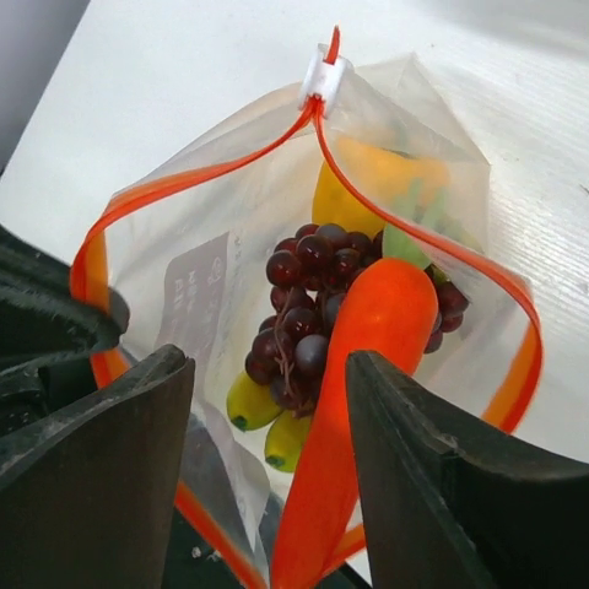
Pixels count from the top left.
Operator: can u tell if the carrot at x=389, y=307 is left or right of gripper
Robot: Right.
